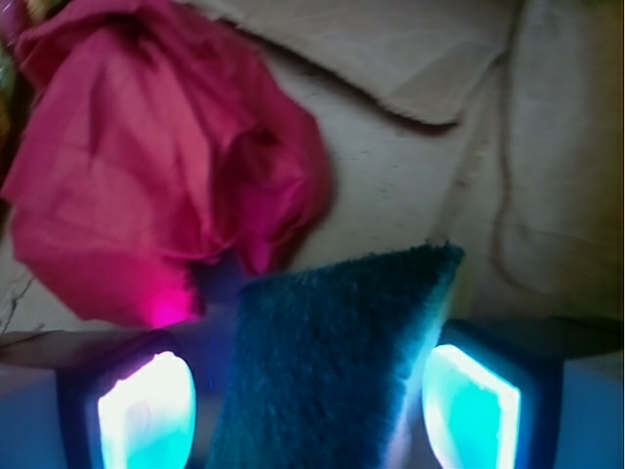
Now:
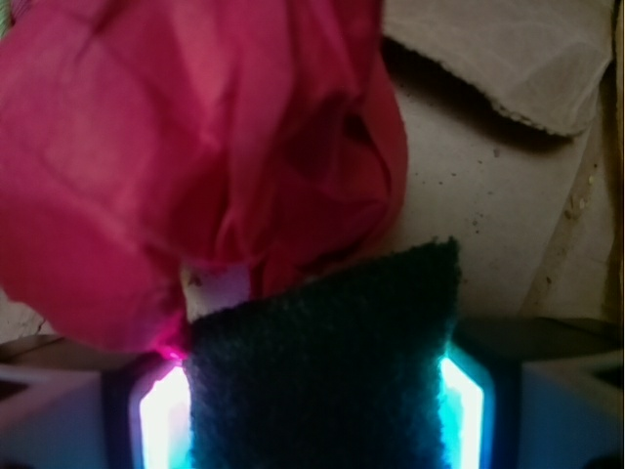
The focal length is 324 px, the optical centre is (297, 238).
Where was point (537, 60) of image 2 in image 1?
[422, 61]
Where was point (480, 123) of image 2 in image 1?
[384, 115]
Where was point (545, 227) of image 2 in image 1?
[438, 193]
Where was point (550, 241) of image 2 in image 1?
[443, 204]
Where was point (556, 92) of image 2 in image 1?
[439, 86]
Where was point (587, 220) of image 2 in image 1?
[476, 186]
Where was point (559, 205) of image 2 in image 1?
[449, 175]
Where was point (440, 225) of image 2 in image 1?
[354, 195]
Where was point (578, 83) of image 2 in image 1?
[461, 76]
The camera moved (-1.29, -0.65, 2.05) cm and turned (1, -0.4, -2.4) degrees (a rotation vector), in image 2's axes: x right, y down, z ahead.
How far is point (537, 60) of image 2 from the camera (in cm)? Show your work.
Match in image 1: (422, 61)
Lens distortion: too large to triangulate
Estimated depth ≈ 5.6 cm
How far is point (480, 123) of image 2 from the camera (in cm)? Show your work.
Match in image 1: (384, 115)
Lens distortion: too large to triangulate
Estimated depth ≈ 6.5 cm
